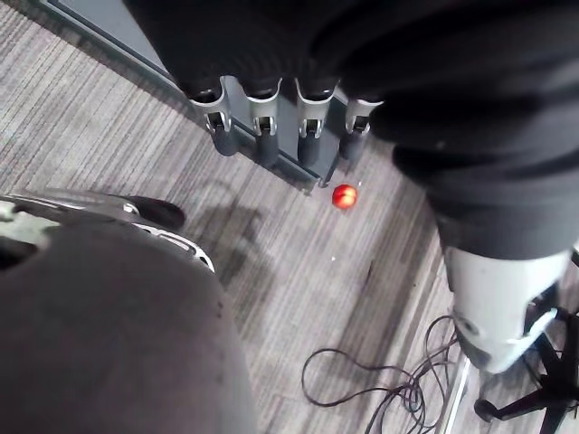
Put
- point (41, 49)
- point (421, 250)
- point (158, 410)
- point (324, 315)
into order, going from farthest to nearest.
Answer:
point (421, 250), point (324, 315), point (41, 49), point (158, 410)

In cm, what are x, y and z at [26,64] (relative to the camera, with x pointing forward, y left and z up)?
(46.9, 47.1, 27.7)

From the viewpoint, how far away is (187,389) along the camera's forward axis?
9.9 cm

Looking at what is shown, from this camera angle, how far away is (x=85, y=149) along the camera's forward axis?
0.50 metres

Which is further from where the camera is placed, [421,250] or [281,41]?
[421,250]

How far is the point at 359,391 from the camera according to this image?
75.5 cm

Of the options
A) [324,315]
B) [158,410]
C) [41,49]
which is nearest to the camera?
[158,410]

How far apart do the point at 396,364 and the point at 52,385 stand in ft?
2.92

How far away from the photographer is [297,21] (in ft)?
0.20

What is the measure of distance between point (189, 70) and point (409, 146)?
6.7 cm

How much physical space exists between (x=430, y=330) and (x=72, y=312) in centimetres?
95.1

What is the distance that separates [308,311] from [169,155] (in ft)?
1.56

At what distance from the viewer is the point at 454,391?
740 millimetres

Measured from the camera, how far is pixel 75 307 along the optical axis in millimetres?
99

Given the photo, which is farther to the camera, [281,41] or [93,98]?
[93,98]

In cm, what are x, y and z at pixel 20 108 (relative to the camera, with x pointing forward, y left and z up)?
(46.6, 47.7, 20.0)

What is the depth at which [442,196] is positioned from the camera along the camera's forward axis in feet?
0.23

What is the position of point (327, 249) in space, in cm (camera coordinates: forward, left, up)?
(70.9, -7.7, -6.3)

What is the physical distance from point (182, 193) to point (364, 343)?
1.990ft

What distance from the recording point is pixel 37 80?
0.48m

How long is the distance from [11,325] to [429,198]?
0.13m

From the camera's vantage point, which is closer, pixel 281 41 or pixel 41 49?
pixel 281 41

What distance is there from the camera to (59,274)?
110 millimetres
